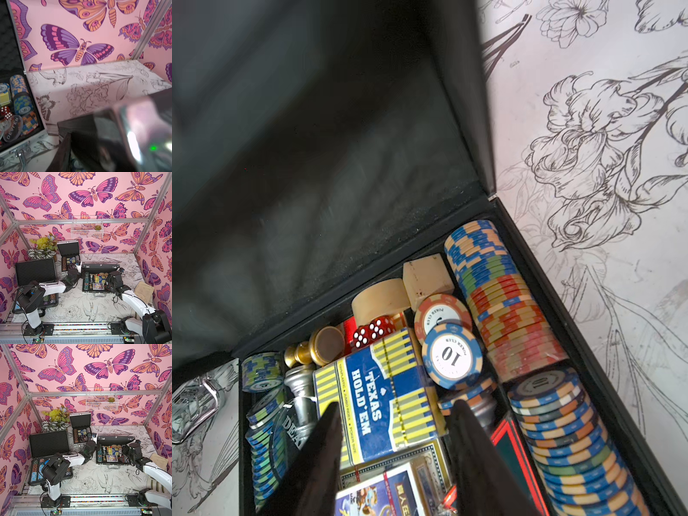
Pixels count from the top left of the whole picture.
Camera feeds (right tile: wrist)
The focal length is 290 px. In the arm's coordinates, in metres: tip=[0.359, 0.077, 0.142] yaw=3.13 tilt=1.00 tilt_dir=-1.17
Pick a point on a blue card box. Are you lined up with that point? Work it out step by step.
Blue card box: pixel (379, 383)
Spot straight below the gripper: (486, 407)
Offset right in the image ≈ -0.070 m
Offset up in the image ≈ 0.011 m
Image right, in the arm's axes = (cos(yaw), sin(yaw)) = (cos(3.13), sin(3.13)) = (-1.000, 0.012)
Image up, in the arm's axes = (-sin(yaw), cos(yaw)) = (-0.012, -1.000)
Move = offset right × image right + offset up × image up = -0.070 × (-1.000, 0.012) + 0.011 × (-0.012, -1.000) = (0.070, -0.012) m
New position = tip + move = (0.359, 0.077) + (0.070, -0.012) = (0.429, 0.065) m
Length of the move = √(0.070² + (-0.012)²) = 0.071 m
Lined up (within 0.02 m)? 0.071 ≥ 0.02, so no
